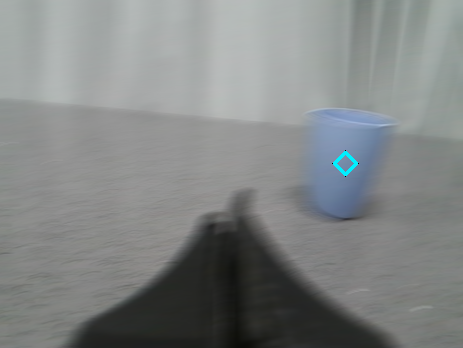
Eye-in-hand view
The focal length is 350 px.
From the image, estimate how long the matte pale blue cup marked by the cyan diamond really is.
12.2 cm
